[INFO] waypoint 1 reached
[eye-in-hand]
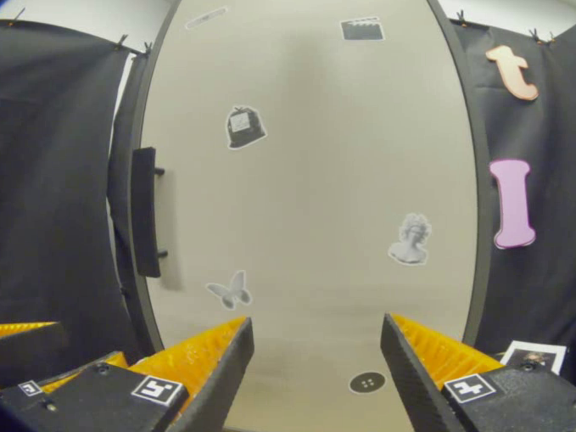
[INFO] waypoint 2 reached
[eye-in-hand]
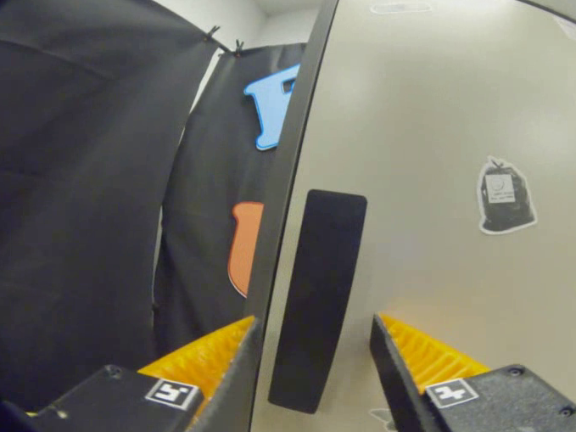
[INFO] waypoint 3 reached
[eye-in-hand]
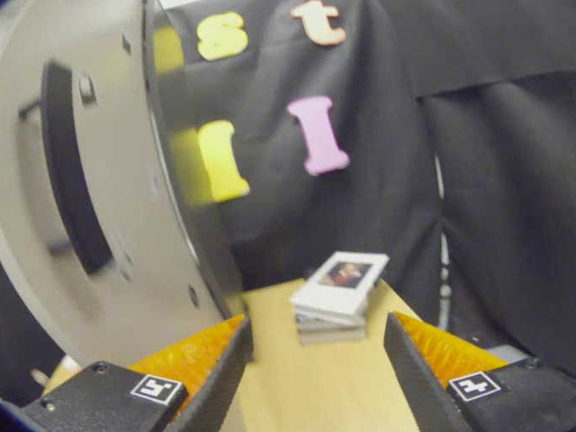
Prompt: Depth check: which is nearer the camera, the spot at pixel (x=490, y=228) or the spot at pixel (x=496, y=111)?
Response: Closer: the spot at pixel (x=496, y=111)

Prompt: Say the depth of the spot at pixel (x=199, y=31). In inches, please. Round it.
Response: Approximately 31 inches.

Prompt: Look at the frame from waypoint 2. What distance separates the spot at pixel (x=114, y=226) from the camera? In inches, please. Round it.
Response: 21 inches from the camera.

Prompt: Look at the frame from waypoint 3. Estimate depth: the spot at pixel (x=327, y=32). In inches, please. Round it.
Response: Roughly 32 inches.

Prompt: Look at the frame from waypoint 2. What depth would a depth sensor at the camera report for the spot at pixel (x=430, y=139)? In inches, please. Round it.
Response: Roughly 6 inches.

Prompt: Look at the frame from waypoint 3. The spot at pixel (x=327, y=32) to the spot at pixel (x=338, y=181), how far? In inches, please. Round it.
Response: About 27 inches, straight-line.

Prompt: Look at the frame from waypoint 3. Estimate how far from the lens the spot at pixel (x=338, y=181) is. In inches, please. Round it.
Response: Approximately 39 inches.

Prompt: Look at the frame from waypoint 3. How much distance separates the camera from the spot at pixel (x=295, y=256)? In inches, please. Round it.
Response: Depth: 40 inches.

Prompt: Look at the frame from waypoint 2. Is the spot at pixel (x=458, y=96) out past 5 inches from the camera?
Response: Yes

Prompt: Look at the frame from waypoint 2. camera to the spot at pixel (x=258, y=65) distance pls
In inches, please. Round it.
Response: It's about 30 inches away.

